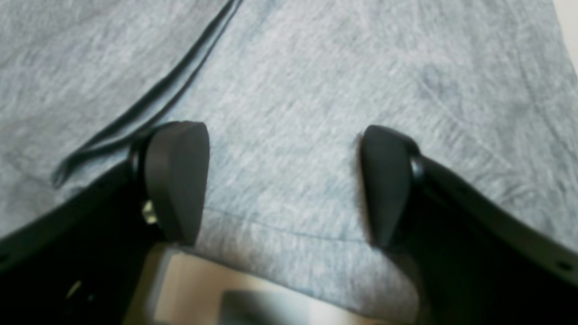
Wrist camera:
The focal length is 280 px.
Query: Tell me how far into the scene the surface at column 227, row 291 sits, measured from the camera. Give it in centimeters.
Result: 9.9 centimeters
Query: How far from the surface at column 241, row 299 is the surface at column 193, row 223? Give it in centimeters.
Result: 3.6 centimeters
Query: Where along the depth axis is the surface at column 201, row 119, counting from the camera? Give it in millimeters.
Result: 100 millimeters
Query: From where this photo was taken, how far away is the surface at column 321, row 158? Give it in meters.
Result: 0.099 meters
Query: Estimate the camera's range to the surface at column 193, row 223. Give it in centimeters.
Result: 8.3 centimeters
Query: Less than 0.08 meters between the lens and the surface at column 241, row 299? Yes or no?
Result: no
